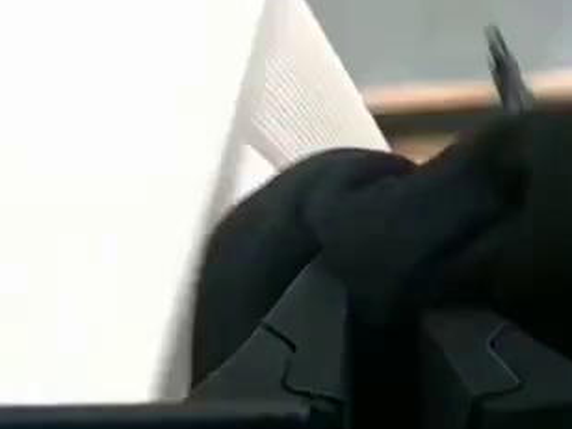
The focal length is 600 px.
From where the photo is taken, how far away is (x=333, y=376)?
6.4 centimetres

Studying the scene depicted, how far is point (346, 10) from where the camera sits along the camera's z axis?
166.6 cm

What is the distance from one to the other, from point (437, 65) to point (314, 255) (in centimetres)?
145.7

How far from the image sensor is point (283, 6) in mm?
299

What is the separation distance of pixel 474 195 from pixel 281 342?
0.127 ft

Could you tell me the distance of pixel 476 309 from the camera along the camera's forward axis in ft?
0.263

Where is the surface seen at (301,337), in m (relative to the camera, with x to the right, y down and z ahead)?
(0.002, 0.014, 0.072)

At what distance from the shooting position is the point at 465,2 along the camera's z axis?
1.489 meters

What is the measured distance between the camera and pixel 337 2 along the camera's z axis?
66.64 inches

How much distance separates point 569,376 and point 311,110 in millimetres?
267

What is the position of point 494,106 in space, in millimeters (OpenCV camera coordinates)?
(148, -76, 414)

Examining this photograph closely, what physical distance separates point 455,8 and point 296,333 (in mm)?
1584

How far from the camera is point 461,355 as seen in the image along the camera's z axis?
0.223 feet

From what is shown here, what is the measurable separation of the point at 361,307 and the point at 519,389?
3.0 cm

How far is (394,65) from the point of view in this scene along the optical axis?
4.988 feet

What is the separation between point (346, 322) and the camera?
78mm

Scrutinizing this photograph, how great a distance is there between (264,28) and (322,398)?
25.2cm

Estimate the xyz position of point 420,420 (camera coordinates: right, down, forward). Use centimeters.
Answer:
(1.8, 2.8, 8.2)
